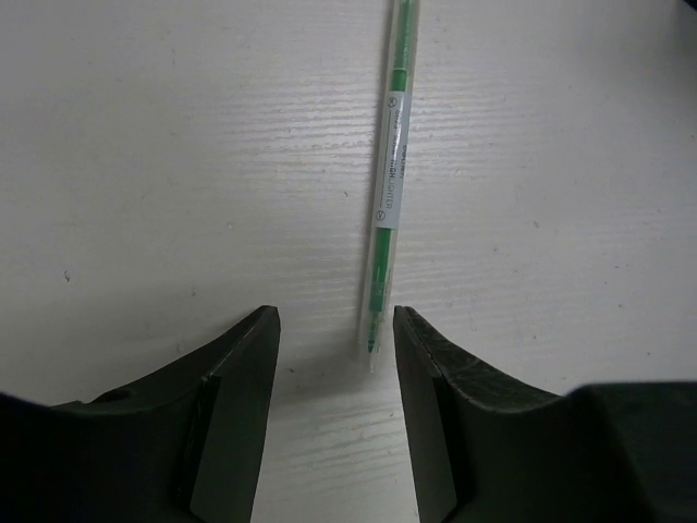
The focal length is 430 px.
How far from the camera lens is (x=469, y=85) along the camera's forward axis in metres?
0.16

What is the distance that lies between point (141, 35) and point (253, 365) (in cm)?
11.2

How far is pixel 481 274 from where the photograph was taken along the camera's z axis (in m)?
0.17

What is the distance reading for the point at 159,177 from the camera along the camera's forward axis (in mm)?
141

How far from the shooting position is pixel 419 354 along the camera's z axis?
96 millimetres

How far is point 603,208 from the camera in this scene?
18.2 centimetres

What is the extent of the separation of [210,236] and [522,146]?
0.13 m

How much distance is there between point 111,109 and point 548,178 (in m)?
0.16

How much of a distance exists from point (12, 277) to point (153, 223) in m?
0.04

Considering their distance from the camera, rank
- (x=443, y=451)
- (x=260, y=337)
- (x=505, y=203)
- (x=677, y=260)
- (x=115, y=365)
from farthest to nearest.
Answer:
1. (x=677, y=260)
2. (x=505, y=203)
3. (x=115, y=365)
4. (x=260, y=337)
5. (x=443, y=451)

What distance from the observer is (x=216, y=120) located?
0.14m

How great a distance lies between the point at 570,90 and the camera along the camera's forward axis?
0.17m

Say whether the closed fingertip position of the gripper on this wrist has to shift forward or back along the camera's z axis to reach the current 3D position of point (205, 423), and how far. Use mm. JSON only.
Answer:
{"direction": "back", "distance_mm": 74}

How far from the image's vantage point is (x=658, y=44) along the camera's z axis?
182 mm

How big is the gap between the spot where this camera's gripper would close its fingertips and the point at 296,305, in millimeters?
15

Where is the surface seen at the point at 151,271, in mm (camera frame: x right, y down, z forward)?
(-67, 1, 142)

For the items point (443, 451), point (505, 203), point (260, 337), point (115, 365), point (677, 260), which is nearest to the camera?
point (443, 451)

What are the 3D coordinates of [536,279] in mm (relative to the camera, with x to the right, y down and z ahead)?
(77, 5, 176)

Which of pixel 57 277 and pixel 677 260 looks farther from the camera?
pixel 677 260

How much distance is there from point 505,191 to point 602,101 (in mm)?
60

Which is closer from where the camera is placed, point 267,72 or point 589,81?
point 267,72

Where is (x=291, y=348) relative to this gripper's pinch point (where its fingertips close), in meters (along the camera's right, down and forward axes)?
(-0.016, 0.013, 0.005)

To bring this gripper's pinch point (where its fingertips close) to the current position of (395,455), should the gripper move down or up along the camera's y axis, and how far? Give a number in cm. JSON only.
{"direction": "down", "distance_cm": 5.8}

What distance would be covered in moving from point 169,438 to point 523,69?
17.7cm

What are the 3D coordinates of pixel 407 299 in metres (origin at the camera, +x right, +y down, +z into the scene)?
(0.022, 0.012, 0.164)

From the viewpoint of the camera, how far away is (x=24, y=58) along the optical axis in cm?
13.0

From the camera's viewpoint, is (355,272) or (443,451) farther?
(355,272)
